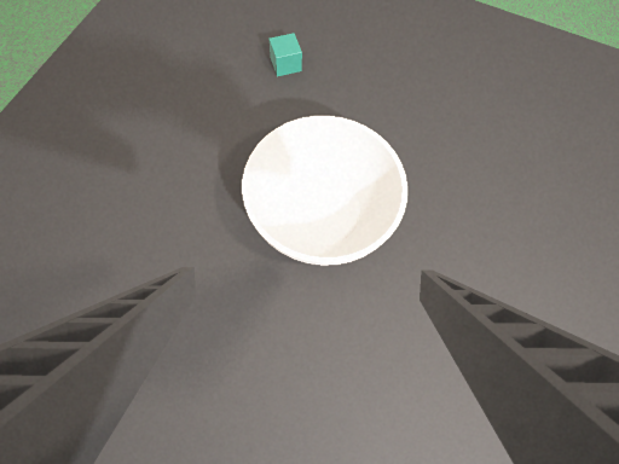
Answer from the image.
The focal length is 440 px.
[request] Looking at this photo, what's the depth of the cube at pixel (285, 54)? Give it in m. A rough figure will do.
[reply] 0.33 m.
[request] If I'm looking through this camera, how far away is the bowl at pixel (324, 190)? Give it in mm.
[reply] 304 mm.
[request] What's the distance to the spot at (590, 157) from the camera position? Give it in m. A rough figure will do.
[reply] 0.33 m.
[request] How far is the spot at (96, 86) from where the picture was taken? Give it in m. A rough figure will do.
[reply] 0.34 m.
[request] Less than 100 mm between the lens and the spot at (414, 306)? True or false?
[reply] False.
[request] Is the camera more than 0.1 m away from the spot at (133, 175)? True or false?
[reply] True.
